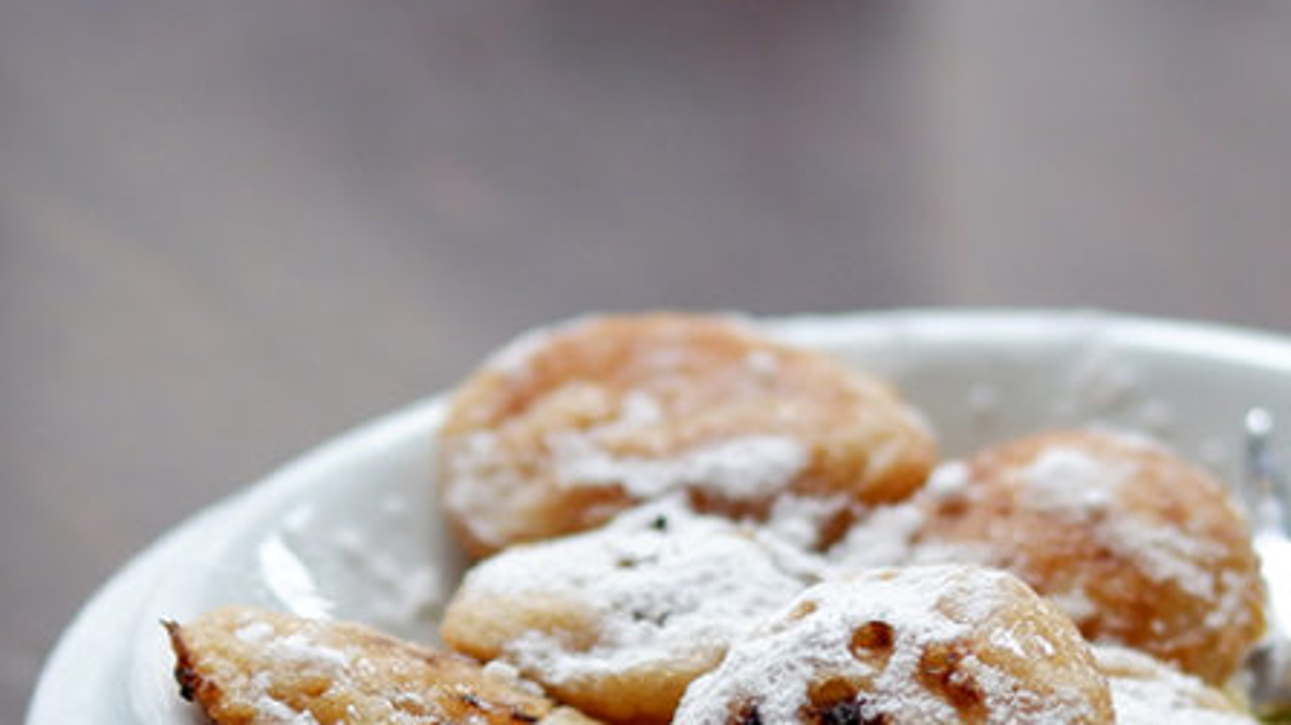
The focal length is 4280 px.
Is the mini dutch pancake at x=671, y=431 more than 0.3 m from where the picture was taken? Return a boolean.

true

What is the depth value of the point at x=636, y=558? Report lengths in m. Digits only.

0.393

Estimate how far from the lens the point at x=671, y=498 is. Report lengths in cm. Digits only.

40.5

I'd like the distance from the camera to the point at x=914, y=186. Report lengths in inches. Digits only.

23.6

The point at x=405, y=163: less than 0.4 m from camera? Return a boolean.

false

